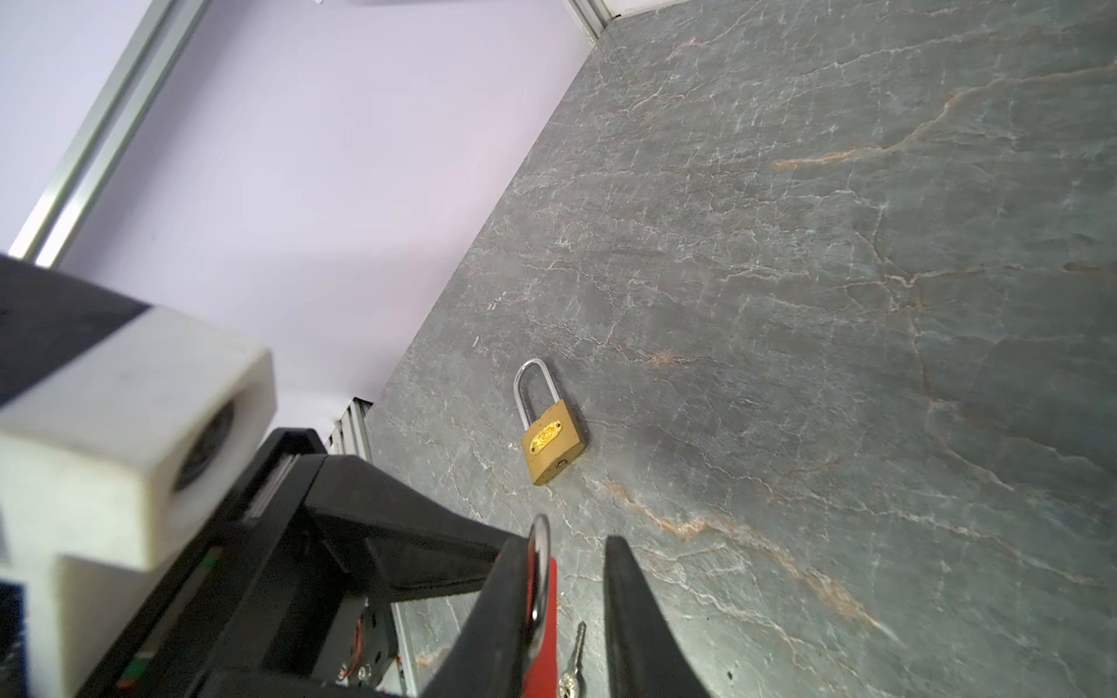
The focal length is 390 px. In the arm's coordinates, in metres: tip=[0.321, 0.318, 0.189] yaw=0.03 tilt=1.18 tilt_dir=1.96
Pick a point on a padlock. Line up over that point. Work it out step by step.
Padlock: at (552, 437)
Spot straight below the gripper: (777, 582)
Gap right in the picture: about -0.144 m
Gap up in the picture: about 0.103 m
Picture right, in the arm's axes = (cos(yaw), sin(yaw)) = (cos(0.03), sin(0.03)) = (1.000, 0.030)
Picture up, in the arm's axes = (-sin(yaw), cos(yaw)) = (-0.030, 1.000)
Move = gap right * picture right + gap up * picture up = -0.144 * (1.000, 0.030) + 0.103 * (-0.030, 1.000) = (-0.147, 0.099) m
Target = tip + move = (0.321, 0.318) + (-0.147, 0.099) = (0.174, 0.417) m
Distance to move = sqrt((-0.147)^2 + 0.099^2) = 0.177 m
Lined up before the move (within 0.02 m)? 0.177 >= 0.02, so no
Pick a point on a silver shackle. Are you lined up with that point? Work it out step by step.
Silver shackle: at (537, 359)
Spot straight below the gripper: (777, 582)
Gap right in the picture: about -0.171 m
Gap up in the picture: about 0.187 m
Picture right, in the arm's axes = (cos(yaw), sin(yaw)) = (cos(0.03), sin(0.03)) = (1.000, 0.030)
Picture up, in the arm's axes = (-sin(yaw), cos(yaw)) = (-0.030, 1.000)
Move = gap right * picture right + gap up * picture up = -0.171 * (1.000, 0.030) + 0.187 * (-0.030, 1.000) = (-0.177, 0.182) m
Target = tip + move = (0.321, 0.318) + (-0.177, 0.182) = (0.144, 0.500) m
Distance to move = sqrt((-0.177)^2 + 0.182^2) = 0.254 m
Lined up (within 0.02 m)? 0.254 >= 0.02, so no
